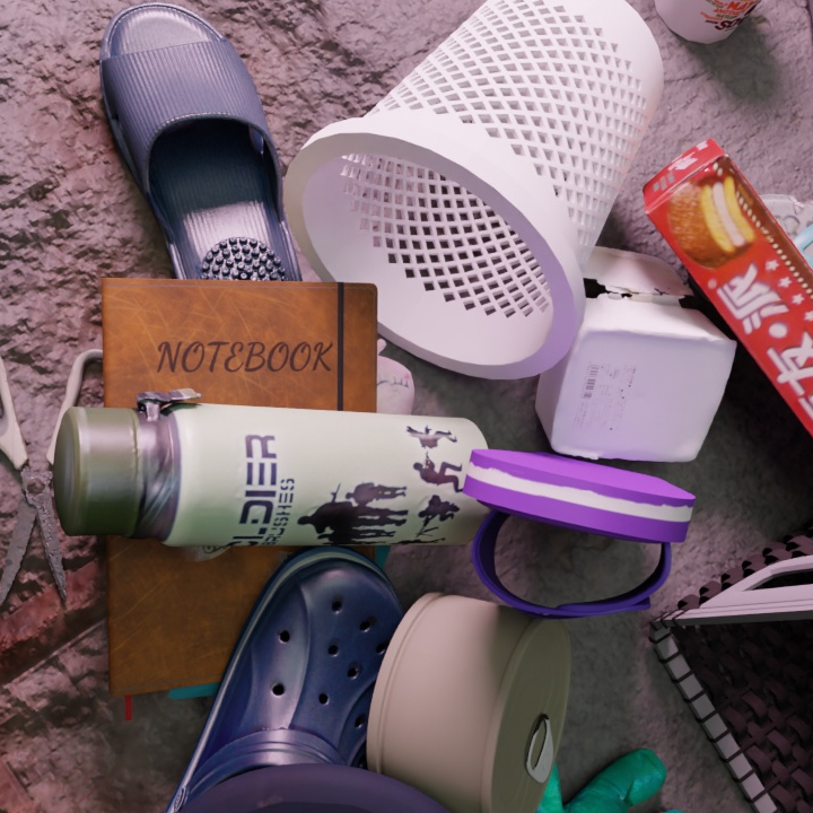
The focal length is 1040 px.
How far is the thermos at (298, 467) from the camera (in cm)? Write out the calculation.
Opposite edges: (54, 475), (466, 475)
Real size across the line of sight: about 22.4 cm
Size in pixels = 466 - 54 = 412 px
Distance from the camera = focal length * real size / size in pixels = 1040 * 22.4 / 412 = 56.5 cm
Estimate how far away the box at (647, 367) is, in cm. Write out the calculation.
Opposite edges: (662, 259), (577, 457)
Real size across the line of sight: about 14.6 cm
Size in pixels = sqrt((662 - 577)^2 + (457 - 259)^2) = 215 px
Distance from the camera = focal length * real size / size in pixels = 1040 * 14.6 / 215 = 70.6 cm
